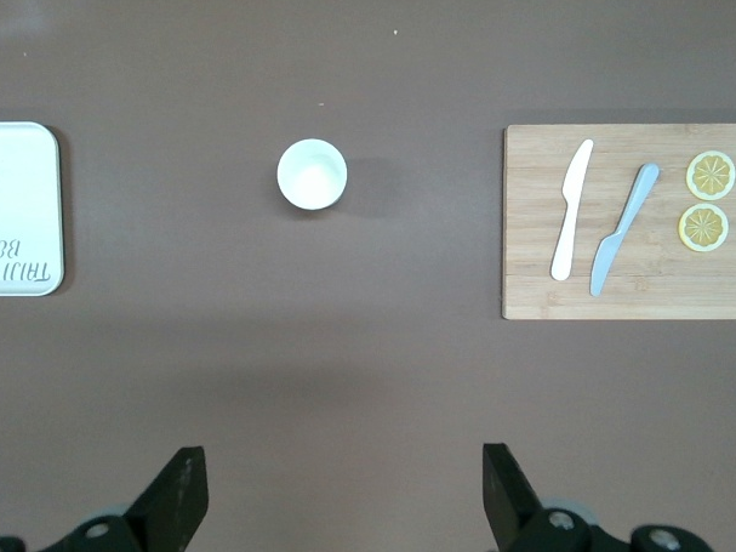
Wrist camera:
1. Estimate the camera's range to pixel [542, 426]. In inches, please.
23.4 inches
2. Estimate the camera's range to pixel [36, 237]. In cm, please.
60.9 centimetres
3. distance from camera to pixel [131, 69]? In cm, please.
59.7 centimetres
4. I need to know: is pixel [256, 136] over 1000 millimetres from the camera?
no
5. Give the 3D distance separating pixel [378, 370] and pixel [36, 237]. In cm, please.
47.5 centimetres
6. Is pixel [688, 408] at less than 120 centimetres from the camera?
yes
